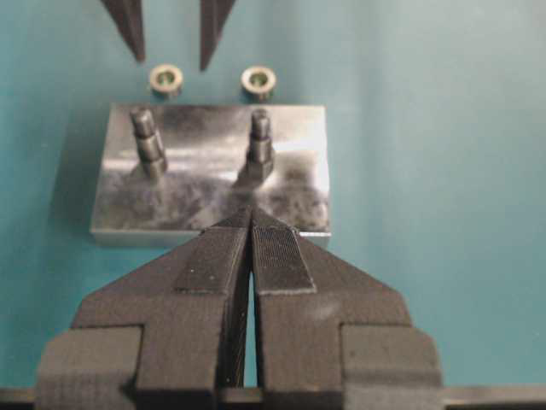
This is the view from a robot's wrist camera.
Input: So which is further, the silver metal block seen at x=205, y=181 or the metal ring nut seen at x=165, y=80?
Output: the metal ring nut
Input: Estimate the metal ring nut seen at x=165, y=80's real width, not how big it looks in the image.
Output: approx. 24 mm
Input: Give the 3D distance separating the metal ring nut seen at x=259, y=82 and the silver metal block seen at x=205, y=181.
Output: approx. 104 mm
